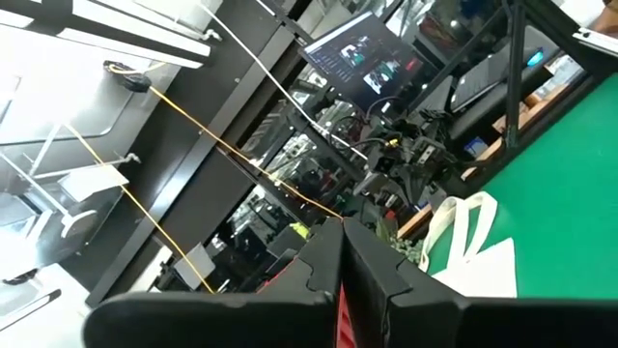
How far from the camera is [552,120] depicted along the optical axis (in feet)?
2.09

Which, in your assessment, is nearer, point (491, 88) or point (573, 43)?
point (573, 43)

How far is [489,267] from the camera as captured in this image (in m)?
0.48

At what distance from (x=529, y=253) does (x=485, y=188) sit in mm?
269

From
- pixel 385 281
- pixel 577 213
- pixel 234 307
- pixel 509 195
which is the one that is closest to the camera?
pixel 234 307

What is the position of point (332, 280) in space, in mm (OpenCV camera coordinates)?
(4, 21, 64)

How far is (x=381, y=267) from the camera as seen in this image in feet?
0.23

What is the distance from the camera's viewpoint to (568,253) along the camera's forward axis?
381 mm

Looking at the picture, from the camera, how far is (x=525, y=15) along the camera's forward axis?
0.62 metres

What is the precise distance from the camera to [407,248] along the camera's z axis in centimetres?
67.3

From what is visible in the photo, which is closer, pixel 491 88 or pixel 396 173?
pixel 396 173

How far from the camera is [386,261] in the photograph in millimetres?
72

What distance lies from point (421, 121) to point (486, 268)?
1.429ft

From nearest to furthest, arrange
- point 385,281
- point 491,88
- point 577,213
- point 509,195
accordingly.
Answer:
point 385,281
point 577,213
point 509,195
point 491,88

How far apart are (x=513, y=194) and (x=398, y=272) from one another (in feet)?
2.02

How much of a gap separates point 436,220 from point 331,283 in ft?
2.32

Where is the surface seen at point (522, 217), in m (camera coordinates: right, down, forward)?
(0.341, 0.065, 0.499)

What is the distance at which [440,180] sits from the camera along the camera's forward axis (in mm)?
732

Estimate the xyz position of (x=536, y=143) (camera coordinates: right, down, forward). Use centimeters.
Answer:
(46.3, -7.0, 63.8)

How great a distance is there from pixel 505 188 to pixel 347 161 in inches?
29.44

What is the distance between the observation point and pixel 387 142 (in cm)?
65.5

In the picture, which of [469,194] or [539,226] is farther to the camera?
[469,194]

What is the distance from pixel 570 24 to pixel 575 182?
13.60 inches
